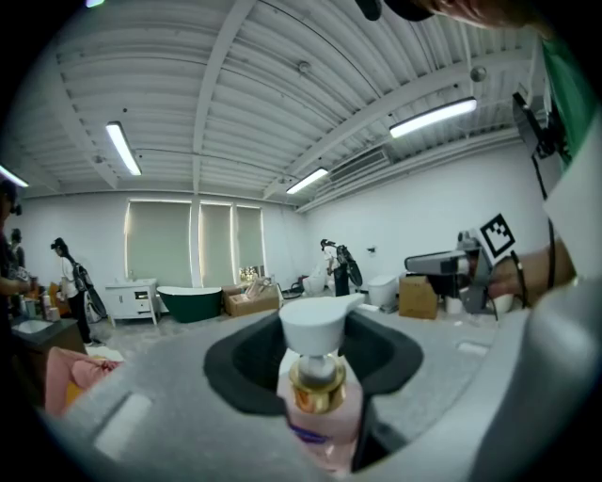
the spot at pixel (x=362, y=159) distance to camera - 2455 mm
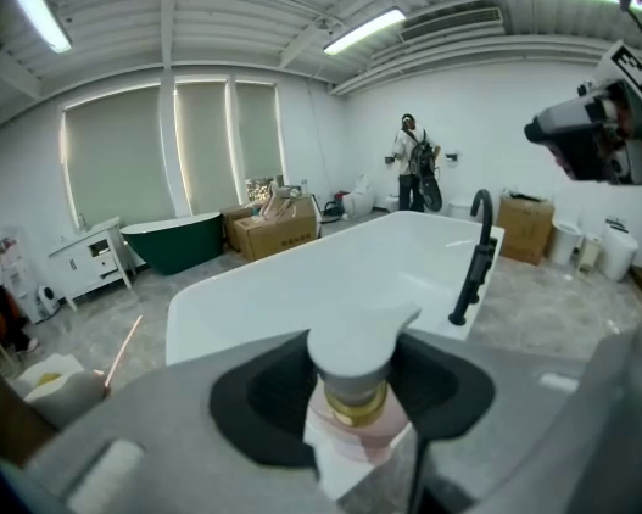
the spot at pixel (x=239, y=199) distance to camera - 2927 mm
